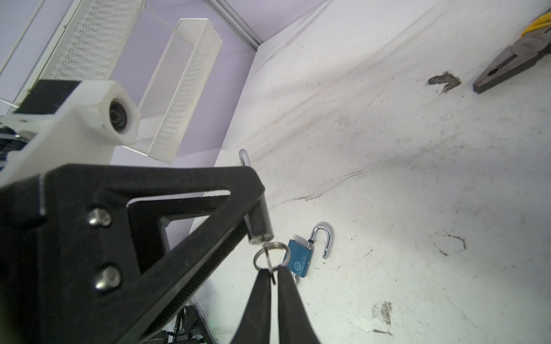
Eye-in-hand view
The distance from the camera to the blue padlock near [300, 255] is 26.5 cm.
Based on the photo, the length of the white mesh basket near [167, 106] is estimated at 31.9 cm.
